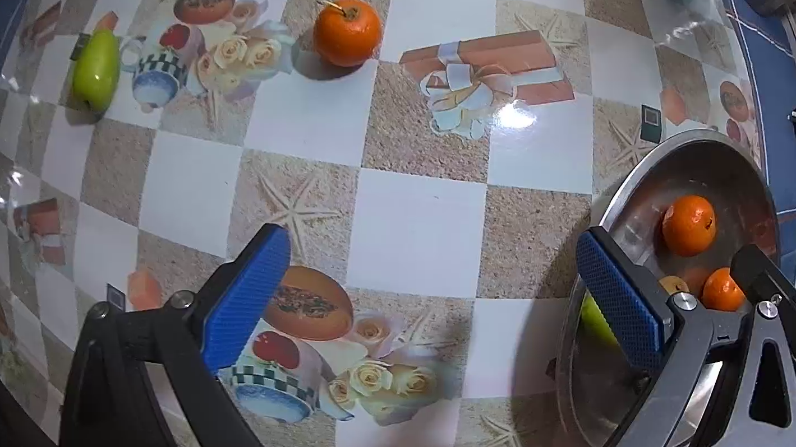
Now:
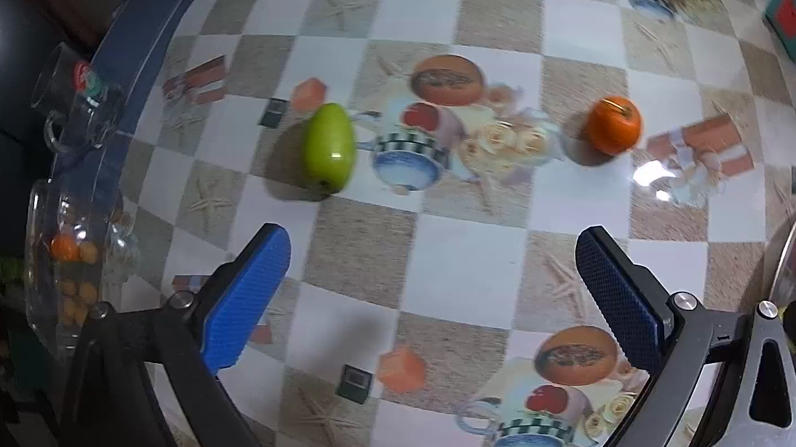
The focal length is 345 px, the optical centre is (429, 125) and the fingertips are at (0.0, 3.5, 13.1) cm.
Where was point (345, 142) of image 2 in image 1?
[105, 63]
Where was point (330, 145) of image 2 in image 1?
[93, 68]
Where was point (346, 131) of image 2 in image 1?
[109, 53]
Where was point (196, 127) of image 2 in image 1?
[33, 69]
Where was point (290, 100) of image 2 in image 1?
[92, 34]
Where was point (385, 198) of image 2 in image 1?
[135, 117]
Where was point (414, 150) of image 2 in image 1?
[162, 69]
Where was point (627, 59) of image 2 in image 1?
out of view
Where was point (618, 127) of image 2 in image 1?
[336, 31]
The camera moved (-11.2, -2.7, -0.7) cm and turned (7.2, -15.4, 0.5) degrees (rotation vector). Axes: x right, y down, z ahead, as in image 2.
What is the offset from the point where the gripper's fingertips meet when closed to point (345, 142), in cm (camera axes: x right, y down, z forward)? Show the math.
Match in image 1: (105, 63)
Lens distortion: too large to triangulate
Depth ≈ 20.5 cm
Right of the camera = (x - centre x) × depth / focal length = (345 - 429) × 20.5 / 345 = -5.0 cm
Down from the camera = (y - centre y) × depth / focal length = (142 - 125) × 20.5 / 345 = 1.0 cm
From the fingertips = (right, down, depth) - fingertips = (-5.0, 1.0, 20.5) - (0.0, 3.5, 13.1) = (-5.0, -2.5, 7.4) cm
Would the fingertips close on that exact spot? no
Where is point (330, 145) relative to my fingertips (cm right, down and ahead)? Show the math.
Match in image 1: (93, 68)
Lens distortion: too large to triangulate
Depth ≈ 19.9 cm
Right of the camera ≈ -5.9 cm
Down from the camera ≈ 1.2 cm
From the fingertips = (right, down, depth) - fingertips = (-5.9, 1.2, 19.9) - (0.0, 3.5, 13.1) = (-5.9, -2.3, 6.8) cm
Would the fingertips close on that exact spot? no
